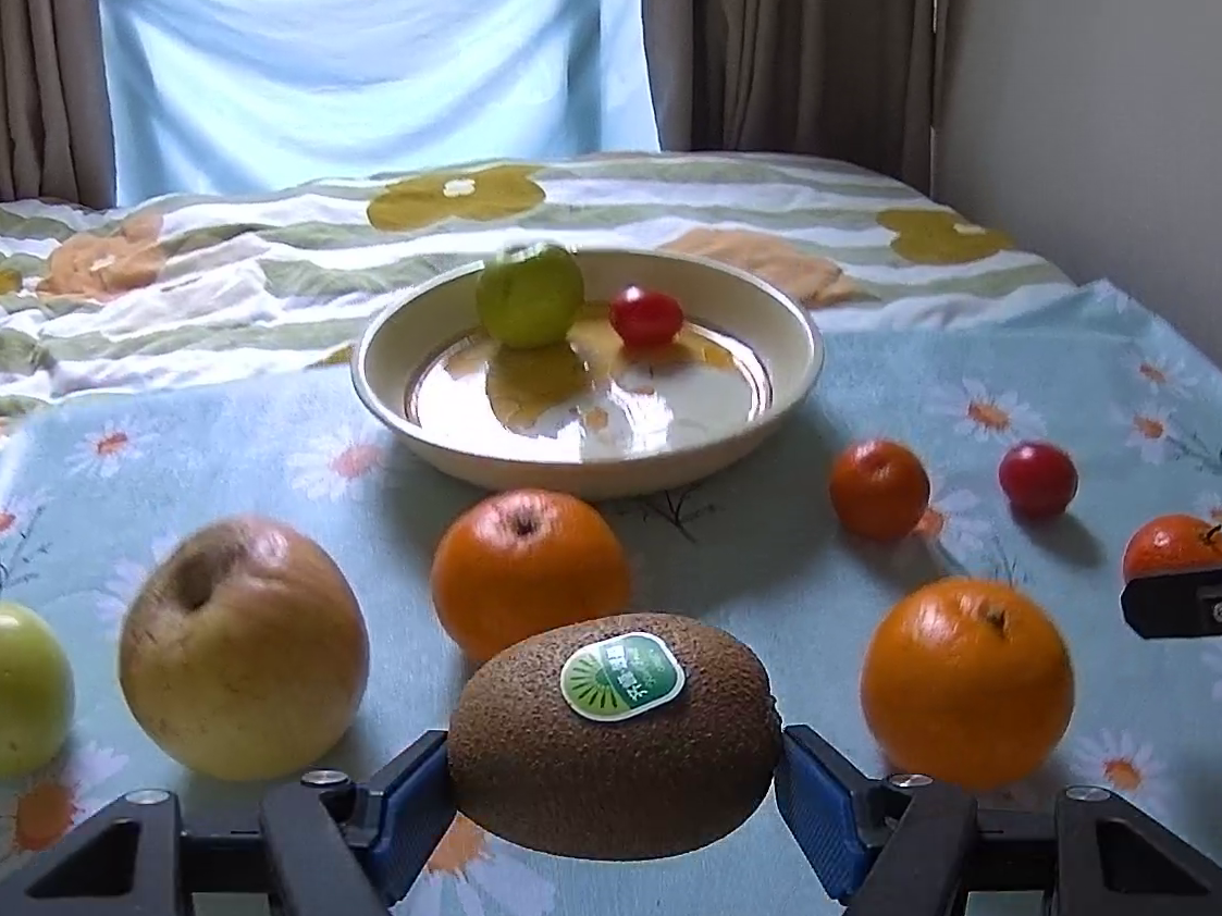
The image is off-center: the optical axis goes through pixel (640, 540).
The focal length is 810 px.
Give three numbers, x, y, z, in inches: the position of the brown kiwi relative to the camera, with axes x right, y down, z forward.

0.0, 1.1, 5.1

